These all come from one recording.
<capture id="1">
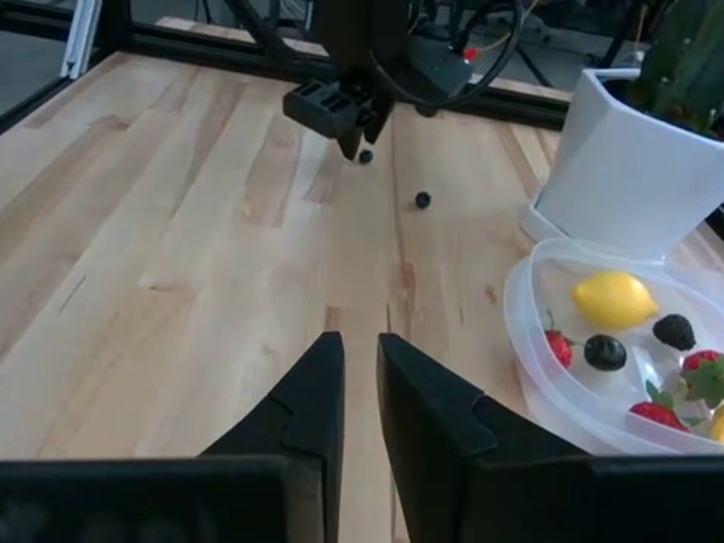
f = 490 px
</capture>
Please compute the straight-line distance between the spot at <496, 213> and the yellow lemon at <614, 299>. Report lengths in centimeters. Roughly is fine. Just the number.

15

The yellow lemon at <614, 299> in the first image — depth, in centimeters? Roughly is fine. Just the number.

37

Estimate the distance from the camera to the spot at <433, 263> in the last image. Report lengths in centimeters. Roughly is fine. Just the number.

41

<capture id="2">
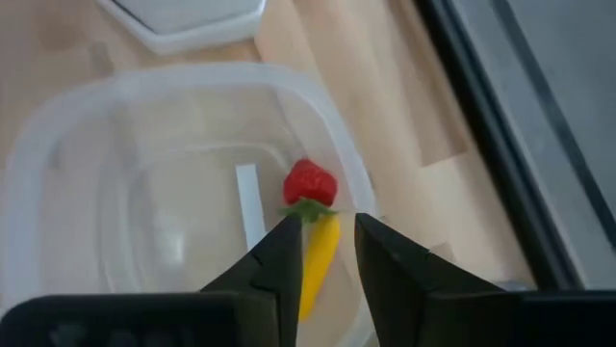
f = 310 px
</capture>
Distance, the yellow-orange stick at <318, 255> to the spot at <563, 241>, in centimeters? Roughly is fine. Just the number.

20

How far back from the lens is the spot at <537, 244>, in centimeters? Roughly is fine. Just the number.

23

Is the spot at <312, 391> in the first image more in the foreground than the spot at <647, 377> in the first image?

yep

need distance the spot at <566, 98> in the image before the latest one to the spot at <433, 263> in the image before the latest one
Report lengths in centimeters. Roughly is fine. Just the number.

49

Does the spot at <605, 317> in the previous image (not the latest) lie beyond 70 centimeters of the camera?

nope

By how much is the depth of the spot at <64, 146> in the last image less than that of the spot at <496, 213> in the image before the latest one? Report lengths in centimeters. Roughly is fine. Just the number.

30

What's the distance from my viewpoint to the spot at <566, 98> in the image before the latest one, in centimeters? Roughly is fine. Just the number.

76

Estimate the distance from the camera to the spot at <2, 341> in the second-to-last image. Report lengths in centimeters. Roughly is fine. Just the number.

27

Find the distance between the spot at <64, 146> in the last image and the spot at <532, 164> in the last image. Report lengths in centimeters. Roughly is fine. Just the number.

32

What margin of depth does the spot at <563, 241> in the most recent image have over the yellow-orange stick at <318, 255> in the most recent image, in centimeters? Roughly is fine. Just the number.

6

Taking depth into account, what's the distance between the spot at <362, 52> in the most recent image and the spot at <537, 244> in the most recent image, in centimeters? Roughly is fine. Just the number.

19

